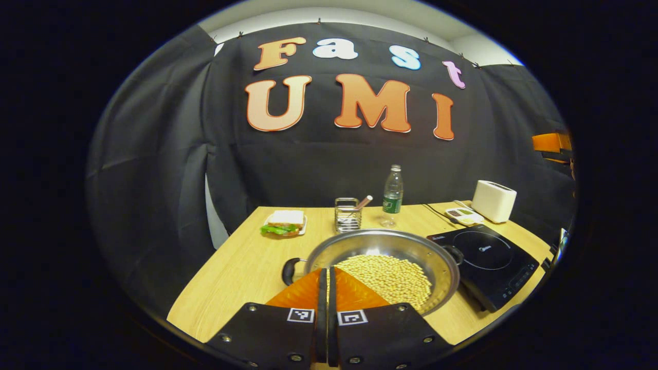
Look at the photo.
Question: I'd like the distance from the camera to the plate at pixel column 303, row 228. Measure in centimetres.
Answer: The camera is 49.4 centimetres from the plate at pixel column 303, row 228.

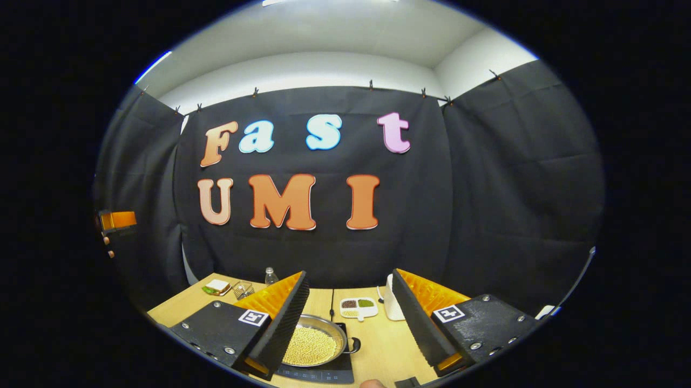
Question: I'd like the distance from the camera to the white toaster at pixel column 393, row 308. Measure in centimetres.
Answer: The camera is 48.1 centimetres from the white toaster at pixel column 393, row 308.

